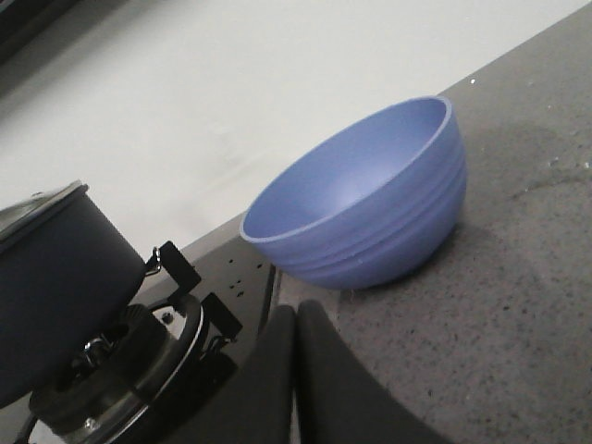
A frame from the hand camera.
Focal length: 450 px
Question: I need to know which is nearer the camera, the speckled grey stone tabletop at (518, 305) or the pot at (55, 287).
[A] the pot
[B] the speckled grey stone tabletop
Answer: [B]

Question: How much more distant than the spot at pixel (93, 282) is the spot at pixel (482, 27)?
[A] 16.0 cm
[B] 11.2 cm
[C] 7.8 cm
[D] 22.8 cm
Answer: [D]

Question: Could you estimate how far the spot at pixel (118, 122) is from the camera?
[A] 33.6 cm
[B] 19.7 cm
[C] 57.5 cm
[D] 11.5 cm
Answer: [C]

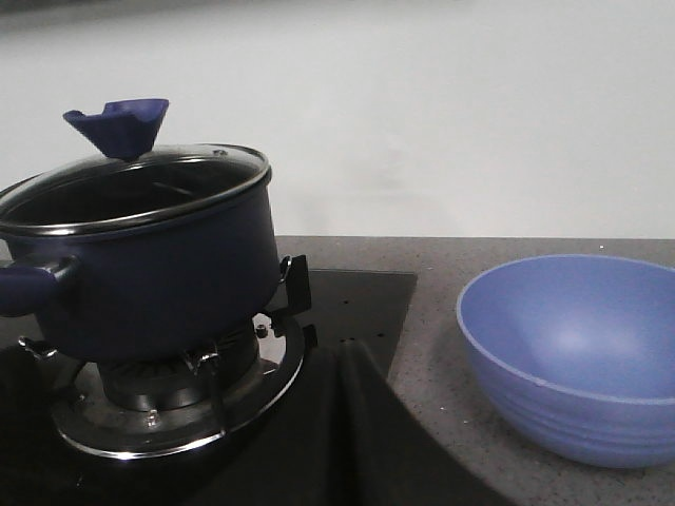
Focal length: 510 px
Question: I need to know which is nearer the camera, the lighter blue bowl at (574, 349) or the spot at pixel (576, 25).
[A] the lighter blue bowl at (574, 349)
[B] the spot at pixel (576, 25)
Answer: [A]

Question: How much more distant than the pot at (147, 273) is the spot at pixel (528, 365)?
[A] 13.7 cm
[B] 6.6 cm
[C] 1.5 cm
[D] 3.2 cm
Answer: [B]

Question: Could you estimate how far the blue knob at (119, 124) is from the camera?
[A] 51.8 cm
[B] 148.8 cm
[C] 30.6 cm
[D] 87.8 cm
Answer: [C]

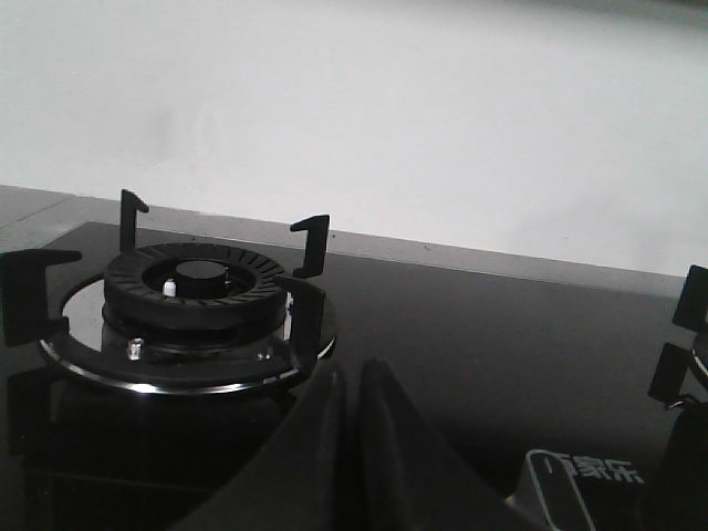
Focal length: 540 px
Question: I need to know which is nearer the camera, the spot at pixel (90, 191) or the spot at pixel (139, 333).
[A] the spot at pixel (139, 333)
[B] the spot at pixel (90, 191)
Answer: [A]

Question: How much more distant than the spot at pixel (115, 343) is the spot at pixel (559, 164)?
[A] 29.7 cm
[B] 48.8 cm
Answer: [A]

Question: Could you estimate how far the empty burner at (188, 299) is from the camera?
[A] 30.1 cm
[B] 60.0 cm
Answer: [A]

